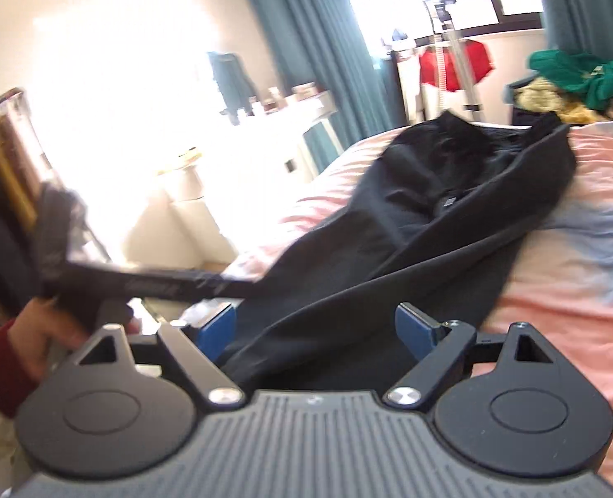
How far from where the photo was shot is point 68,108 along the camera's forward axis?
3.247 feet

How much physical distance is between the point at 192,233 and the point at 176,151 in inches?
17.65

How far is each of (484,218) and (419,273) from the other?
14.7 cm

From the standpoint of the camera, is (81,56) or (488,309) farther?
(81,56)

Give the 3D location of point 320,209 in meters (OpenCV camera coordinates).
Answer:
(0.030, -0.083, 0.639)

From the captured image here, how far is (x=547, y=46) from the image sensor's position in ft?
3.34

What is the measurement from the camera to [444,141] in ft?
1.94

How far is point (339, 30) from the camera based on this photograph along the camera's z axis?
158.6 centimetres

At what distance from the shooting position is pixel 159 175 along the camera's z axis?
4.678 ft

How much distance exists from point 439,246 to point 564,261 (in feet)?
0.56

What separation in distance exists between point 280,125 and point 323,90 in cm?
59.4

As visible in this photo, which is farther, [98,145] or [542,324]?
[98,145]

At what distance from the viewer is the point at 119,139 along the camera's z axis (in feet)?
4.05

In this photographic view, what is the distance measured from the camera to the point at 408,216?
0.48 meters

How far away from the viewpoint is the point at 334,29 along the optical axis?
1598 millimetres

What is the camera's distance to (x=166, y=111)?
1416mm

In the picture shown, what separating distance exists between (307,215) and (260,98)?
63.53 inches

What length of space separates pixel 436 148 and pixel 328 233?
33.2 centimetres

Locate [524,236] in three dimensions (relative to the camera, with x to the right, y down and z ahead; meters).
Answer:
(0.293, -0.014, 0.340)

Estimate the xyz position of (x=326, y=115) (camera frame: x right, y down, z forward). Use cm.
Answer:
(13.0, -87.9, 188.7)

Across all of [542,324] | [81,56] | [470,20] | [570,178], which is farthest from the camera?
[470,20]

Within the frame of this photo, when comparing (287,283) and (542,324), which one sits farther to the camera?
(287,283)

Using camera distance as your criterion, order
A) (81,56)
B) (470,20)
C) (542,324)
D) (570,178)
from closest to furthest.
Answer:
(542,324)
(570,178)
(81,56)
(470,20)
